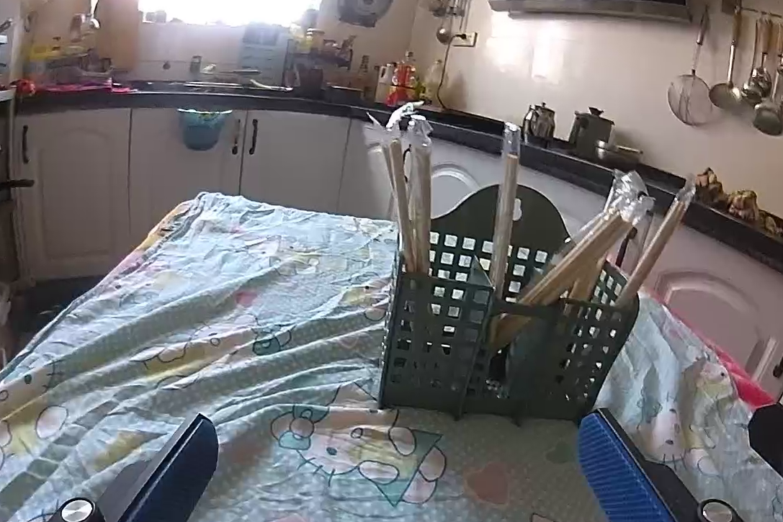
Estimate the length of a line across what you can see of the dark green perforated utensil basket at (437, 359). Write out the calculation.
Actual span ≈ 17.4 cm
Edges: (498, 414), (529, 188)
Span in pixels = √((529 − 498)² + (414 − 188)²) = 228 px
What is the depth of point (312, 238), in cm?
60.0
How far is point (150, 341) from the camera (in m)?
0.325
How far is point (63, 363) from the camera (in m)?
0.264
